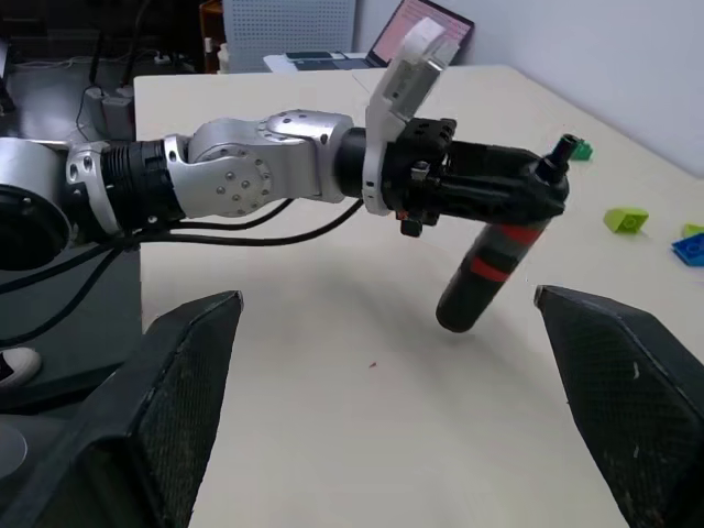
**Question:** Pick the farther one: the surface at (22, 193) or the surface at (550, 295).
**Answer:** The surface at (22, 193) lies farther out.

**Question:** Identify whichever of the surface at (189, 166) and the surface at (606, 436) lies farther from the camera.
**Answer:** the surface at (189, 166)

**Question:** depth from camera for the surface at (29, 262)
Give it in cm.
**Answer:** Looks like 25.9cm.

